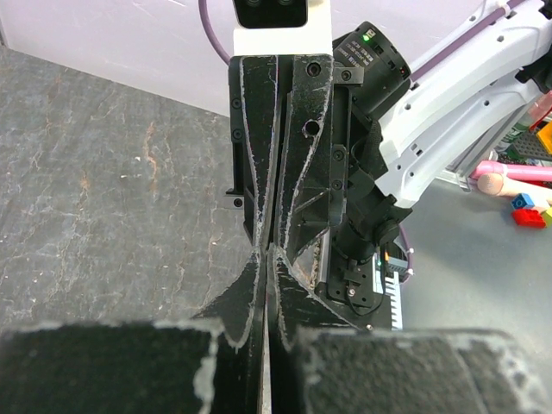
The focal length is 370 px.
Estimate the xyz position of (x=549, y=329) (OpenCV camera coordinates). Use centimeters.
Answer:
(44.3, 19.8, 60.2)

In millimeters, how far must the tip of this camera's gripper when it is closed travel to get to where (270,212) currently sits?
30

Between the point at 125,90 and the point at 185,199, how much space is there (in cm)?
29.7

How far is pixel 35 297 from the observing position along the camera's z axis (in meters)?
0.438

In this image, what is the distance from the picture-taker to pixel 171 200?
22.94 inches

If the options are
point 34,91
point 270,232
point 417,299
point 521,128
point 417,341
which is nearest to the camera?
point 417,341

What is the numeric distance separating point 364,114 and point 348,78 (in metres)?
0.094

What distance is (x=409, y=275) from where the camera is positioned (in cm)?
59.4

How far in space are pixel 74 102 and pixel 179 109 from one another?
187 mm

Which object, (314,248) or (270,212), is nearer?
(270,212)

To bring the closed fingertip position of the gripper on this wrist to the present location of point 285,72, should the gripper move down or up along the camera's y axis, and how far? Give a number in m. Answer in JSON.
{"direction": "up", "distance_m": 0.093}

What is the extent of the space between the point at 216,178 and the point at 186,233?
12.7cm

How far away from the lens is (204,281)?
50.7cm

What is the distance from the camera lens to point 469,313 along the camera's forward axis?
58.3 centimetres

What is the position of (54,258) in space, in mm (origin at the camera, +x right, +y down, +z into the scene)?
(-284, 66, 474)

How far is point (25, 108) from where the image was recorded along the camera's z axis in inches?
24.83

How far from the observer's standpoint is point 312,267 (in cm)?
56.4

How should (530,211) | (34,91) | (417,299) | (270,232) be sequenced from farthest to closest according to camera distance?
1. (530,211)
2. (34,91)
3. (417,299)
4. (270,232)

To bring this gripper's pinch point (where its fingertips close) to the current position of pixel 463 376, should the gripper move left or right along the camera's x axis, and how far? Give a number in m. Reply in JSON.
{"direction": "right", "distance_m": 0.019}

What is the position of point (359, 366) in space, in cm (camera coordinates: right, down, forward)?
(0.7, 1.3, 3.1)

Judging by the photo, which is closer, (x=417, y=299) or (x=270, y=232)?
(x=270, y=232)

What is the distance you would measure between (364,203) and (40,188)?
46.1 cm

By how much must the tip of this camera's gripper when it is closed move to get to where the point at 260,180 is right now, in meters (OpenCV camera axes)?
(-0.004, -0.032, 0.033)

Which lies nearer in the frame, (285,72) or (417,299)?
(285,72)

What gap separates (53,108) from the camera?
648 mm

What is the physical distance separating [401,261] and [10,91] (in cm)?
73.2

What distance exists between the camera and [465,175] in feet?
2.669
